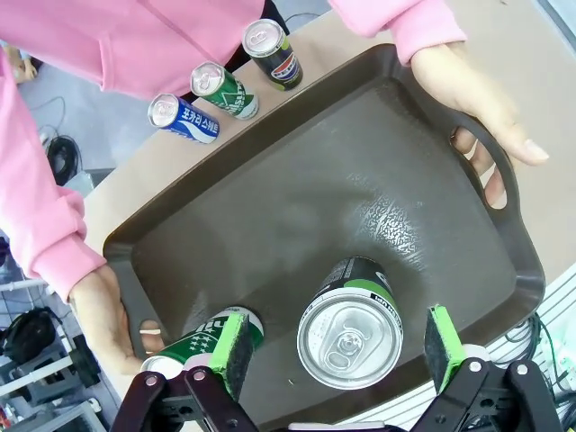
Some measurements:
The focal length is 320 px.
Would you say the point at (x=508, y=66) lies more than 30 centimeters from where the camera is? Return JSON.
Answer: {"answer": true}
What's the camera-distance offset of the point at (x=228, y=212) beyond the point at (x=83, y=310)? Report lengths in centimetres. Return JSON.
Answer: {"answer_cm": 13}
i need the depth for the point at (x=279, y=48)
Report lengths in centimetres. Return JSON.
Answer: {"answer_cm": 38}
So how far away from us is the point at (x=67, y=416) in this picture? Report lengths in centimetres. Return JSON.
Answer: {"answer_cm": 153}
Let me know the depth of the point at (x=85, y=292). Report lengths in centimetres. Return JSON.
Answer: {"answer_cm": 26}
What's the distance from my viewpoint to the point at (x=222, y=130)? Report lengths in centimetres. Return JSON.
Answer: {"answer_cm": 52}
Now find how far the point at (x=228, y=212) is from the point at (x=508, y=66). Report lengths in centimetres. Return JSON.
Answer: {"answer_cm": 52}
